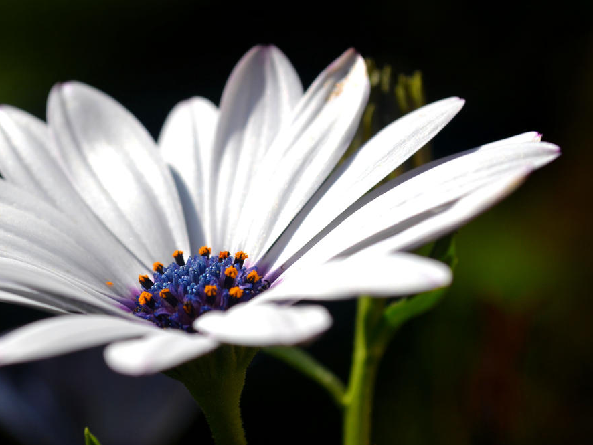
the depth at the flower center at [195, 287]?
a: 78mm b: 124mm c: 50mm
b
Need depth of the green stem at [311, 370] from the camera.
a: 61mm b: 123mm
b
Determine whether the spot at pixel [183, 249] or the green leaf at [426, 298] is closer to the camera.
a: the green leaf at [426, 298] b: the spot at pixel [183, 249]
a
